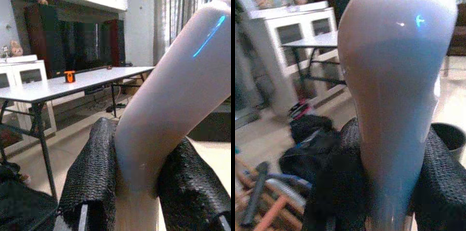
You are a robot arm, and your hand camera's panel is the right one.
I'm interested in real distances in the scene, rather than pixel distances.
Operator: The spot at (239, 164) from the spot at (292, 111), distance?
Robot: 48.9 cm.
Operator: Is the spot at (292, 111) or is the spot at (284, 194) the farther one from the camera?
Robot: The spot at (292, 111).
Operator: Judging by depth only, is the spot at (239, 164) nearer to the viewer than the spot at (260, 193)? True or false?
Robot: False.
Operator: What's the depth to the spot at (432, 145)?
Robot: 6.7 cm.
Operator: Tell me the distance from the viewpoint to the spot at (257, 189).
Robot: 56.5 cm.
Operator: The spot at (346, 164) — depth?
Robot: 6.1 cm.
